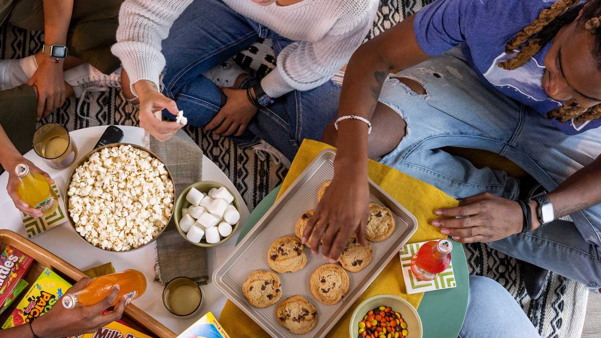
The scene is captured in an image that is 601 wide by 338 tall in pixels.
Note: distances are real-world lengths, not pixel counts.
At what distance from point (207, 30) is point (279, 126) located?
41cm

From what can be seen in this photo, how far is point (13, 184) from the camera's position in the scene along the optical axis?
1.53 meters

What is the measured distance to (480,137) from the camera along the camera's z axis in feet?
6.50

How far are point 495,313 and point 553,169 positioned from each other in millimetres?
476

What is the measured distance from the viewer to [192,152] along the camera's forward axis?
166cm

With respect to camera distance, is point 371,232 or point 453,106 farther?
point 453,106

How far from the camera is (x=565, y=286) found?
231 centimetres

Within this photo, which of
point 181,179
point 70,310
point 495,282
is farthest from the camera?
point 495,282

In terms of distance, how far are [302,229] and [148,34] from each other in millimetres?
743

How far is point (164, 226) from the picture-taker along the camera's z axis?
1526 mm

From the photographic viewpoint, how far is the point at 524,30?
1.55m

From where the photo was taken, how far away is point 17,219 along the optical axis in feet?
5.16

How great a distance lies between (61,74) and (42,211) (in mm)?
745

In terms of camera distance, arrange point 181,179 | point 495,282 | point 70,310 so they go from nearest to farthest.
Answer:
point 70,310, point 181,179, point 495,282

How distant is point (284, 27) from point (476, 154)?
772mm

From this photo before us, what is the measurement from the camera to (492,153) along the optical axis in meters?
2.10

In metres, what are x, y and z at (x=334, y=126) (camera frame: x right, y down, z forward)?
(0.10, -0.13, 1.90)

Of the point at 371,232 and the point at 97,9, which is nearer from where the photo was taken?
the point at 371,232

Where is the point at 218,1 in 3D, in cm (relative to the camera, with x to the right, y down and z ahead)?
(-27, -55, 195)

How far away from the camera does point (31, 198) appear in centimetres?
152

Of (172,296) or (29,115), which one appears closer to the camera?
(172,296)

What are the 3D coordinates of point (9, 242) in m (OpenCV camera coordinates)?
(-0.74, 0.19, 1.44)

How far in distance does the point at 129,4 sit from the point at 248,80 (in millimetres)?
594
